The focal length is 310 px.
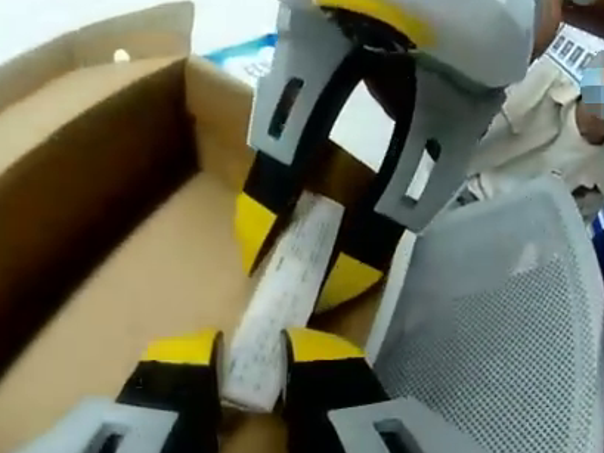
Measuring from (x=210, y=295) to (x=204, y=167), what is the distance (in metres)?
0.094

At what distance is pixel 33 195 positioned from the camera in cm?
10.2

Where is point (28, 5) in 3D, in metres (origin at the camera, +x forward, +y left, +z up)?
(0.230, 0.391, 0.320)

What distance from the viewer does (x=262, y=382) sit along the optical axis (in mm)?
116

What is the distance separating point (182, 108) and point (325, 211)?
0.366 ft

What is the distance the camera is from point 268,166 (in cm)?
13.0

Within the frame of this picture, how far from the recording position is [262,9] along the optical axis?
43.8cm

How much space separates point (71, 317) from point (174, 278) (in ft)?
0.228

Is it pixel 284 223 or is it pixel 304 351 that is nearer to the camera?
pixel 304 351

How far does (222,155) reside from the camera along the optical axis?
0.653 ft

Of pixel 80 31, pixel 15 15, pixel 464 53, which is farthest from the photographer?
pixel 15 15

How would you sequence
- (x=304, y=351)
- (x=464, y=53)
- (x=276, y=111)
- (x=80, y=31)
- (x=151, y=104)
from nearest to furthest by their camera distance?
(x=464, y=53) → (x=304, y=351) → (x=276, y=111) → (x=151, y=104) → (x=80, y=31)

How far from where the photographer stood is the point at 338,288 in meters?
0.140

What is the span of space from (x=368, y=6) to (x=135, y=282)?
0.587ft

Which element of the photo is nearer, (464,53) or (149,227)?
(464,53)

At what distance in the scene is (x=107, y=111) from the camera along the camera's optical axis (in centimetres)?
12.4

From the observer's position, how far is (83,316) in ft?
0.458

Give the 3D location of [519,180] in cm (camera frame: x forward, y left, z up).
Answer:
(73.2, -63.4, 10.7)

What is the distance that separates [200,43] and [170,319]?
317 millimetres

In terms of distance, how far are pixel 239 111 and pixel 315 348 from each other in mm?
134

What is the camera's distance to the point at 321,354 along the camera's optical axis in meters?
0.093

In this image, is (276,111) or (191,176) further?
(191,176)

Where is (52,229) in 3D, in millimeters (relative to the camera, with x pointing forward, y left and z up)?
(123, 127, -5)
